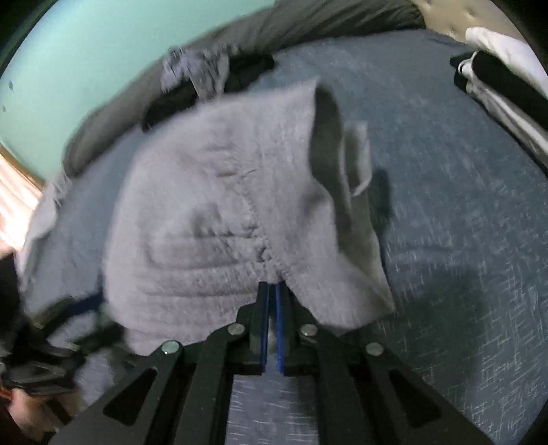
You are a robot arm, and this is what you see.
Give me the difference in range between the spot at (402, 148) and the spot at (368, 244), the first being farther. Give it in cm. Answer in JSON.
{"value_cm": 3.8}
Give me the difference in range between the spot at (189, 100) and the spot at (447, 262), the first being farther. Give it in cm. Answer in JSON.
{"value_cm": 33.0}
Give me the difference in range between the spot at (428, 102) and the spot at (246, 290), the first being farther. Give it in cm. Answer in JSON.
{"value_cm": 5.3}
